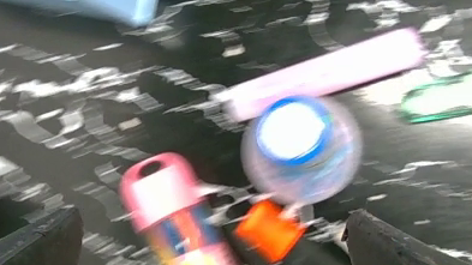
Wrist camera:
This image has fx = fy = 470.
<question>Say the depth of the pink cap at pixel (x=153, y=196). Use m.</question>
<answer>~0.291 metres</answer>
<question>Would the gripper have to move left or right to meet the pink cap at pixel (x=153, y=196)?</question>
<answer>Left</answer>
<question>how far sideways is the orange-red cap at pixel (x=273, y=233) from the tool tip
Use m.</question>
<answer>Right by 0.034 metres</answer>
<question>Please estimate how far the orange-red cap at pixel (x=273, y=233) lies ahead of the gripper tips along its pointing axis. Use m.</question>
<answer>~0.075 metres</answer>
